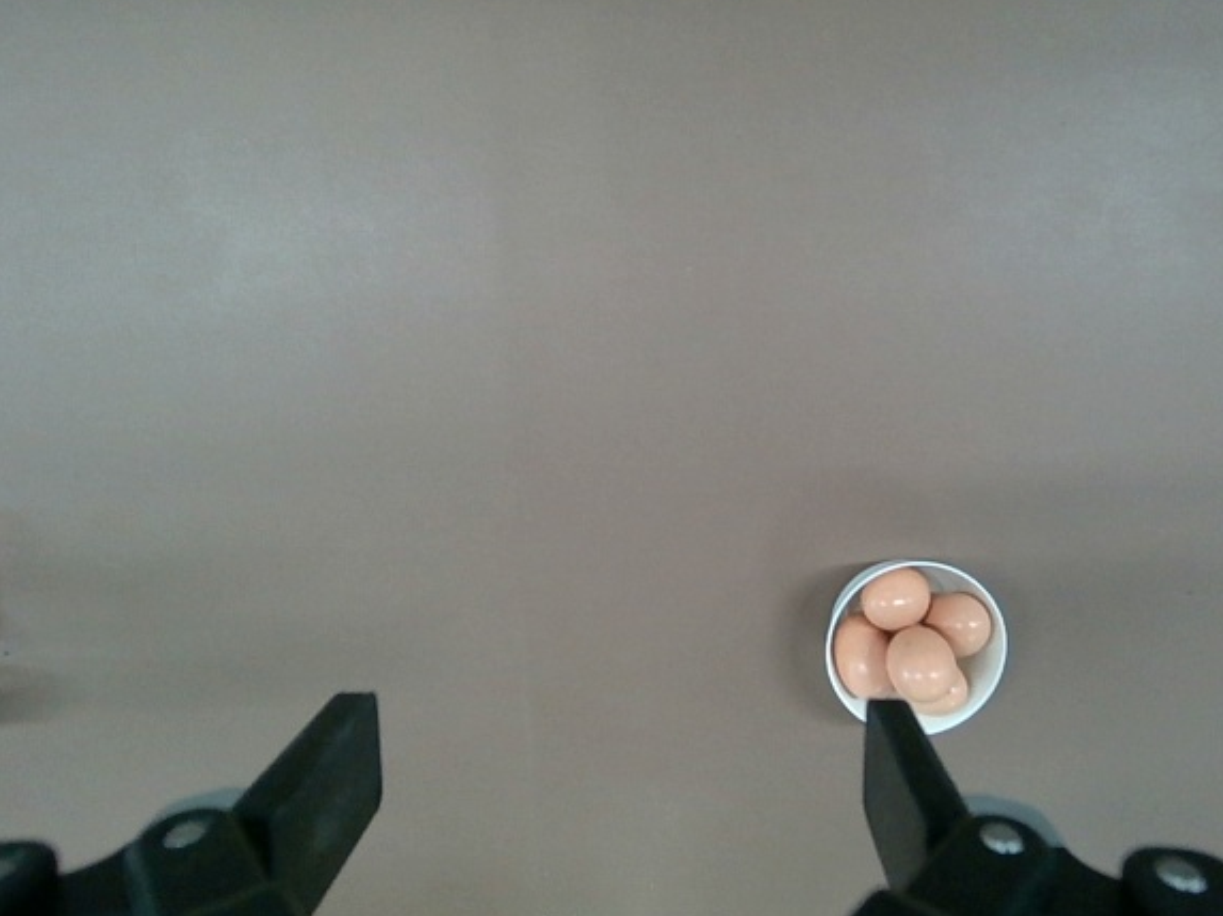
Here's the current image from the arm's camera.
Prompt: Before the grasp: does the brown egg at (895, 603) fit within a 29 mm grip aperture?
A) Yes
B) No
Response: B)

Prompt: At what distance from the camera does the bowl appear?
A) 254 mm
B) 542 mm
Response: B)

